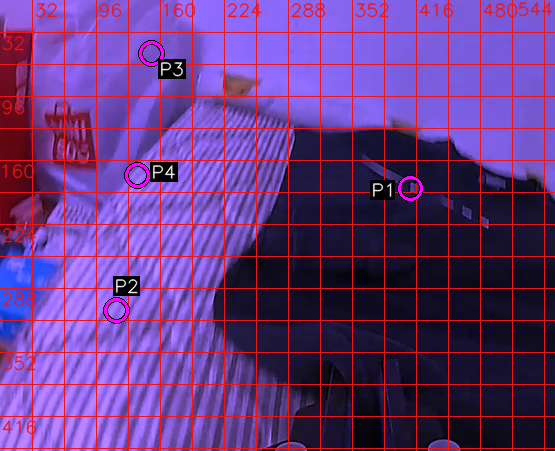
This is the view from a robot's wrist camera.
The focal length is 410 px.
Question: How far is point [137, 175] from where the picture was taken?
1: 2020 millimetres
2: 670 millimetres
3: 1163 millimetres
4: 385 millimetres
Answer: 4: 385 millimetres

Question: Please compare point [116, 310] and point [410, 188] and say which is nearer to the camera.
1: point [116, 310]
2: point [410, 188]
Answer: 1: point [116, 310]

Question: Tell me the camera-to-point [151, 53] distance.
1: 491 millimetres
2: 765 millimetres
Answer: 1: 491 millimetres

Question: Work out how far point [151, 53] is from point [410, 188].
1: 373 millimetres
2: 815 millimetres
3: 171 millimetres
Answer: 1: 373 millimetres

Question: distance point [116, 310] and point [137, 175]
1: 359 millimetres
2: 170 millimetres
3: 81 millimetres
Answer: 2: 170 millimetres

